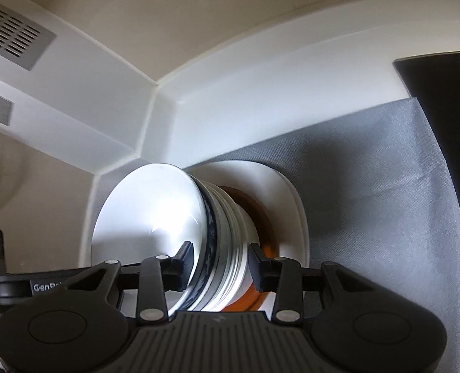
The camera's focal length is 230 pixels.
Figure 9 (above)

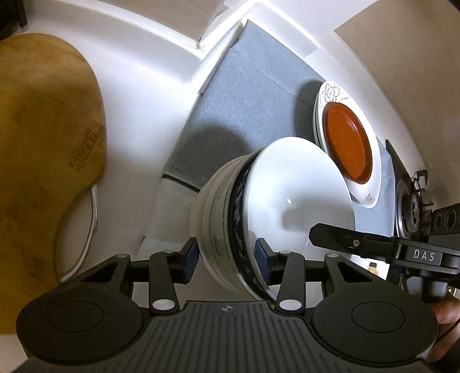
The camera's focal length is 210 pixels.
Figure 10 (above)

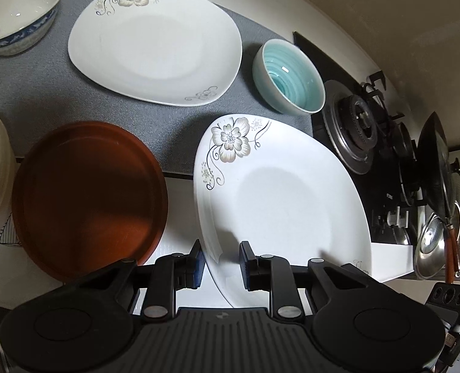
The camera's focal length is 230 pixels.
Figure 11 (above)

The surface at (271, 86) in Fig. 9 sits 28.1 centimeters from the camera.
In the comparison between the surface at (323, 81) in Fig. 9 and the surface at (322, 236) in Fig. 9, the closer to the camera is the surface at (322, 236) in Fig. 9.
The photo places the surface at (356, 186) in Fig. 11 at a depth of 41.1 centimeters.
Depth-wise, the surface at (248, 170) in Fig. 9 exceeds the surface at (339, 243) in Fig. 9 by 5.4 centimeters.
